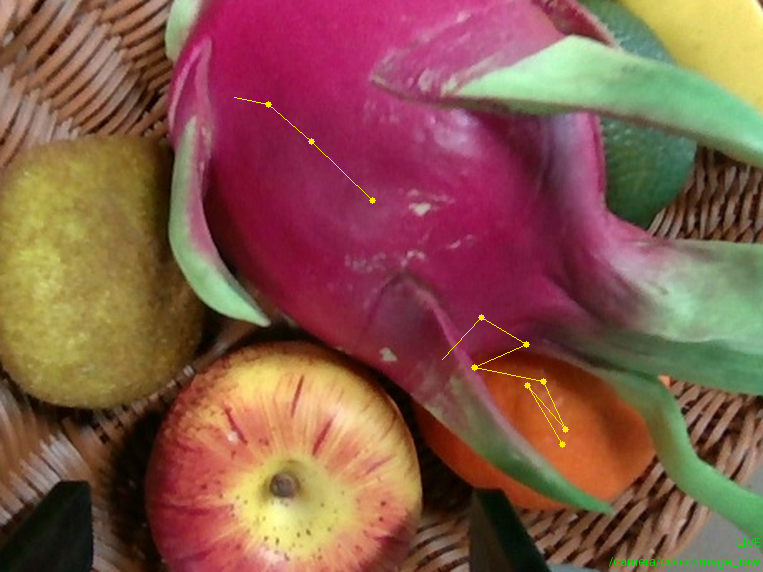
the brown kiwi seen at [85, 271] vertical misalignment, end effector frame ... up by 66 mm
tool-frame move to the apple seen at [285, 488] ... right by 1 mm, up by 15 mm, back by 11 mm
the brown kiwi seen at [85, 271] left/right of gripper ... left
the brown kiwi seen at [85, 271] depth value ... 143 mm
